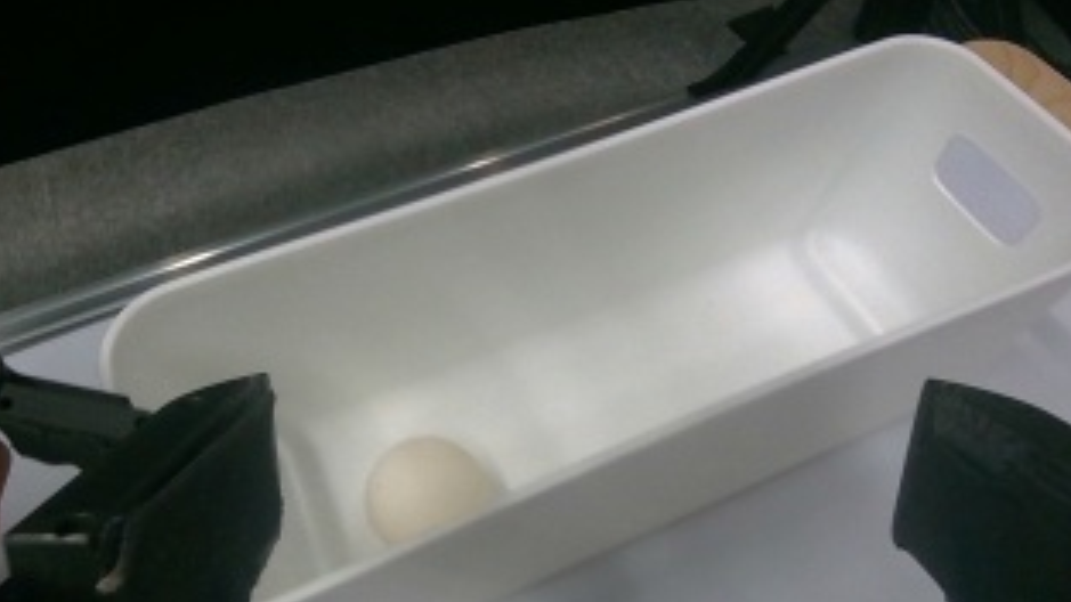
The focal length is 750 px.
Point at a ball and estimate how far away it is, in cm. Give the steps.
Position in the image: (426, 483)
Endpoints: (368, 514), (478, 459)
Size in the image = √((478 − 368)² + (514 − 459)²) = 123 px
Real size ≈ 4.2 cm
Distance from the camera = focal length × real size ÷ size in the image = 750 × 4.2 ÷ 123 = 25.6 cm
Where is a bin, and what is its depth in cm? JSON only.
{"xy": [747, 172], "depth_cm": 26.2}
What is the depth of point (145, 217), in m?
1.165
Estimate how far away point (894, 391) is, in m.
0.231
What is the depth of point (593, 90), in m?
1.256
